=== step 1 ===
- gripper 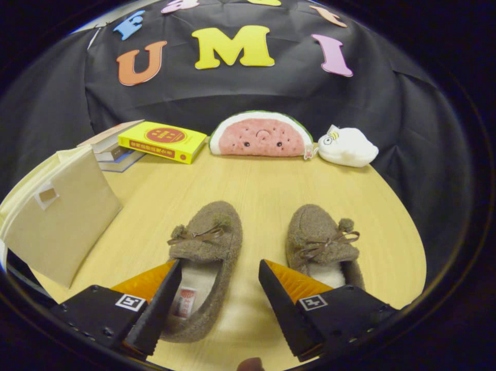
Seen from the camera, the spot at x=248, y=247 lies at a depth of 0.237 m.
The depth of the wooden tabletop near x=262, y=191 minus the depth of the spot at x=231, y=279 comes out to 0.168 m.
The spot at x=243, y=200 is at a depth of 0.332 m.
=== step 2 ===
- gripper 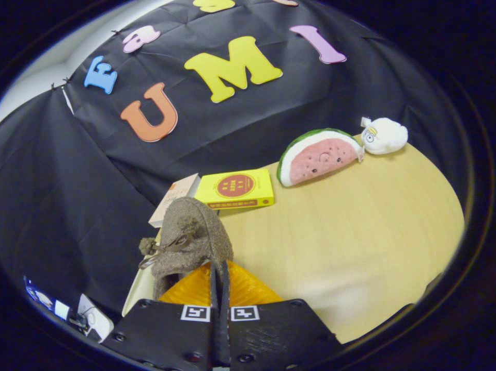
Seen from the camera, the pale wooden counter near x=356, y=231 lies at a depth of 0.324 m.
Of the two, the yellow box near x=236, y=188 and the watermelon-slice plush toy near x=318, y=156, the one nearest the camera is the watermelon-slice plush toy.
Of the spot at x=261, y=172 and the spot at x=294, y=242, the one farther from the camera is the spot at x=261, y=172.
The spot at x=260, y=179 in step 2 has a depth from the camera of 0.571 m.
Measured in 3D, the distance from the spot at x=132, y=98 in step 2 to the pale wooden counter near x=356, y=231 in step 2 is 1.113 m.
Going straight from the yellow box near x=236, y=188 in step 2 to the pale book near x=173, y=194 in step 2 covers 0.286 m.
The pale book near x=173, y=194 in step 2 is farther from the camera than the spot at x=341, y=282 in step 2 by 0.395 m.
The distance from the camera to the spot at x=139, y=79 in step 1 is 0.537 m.
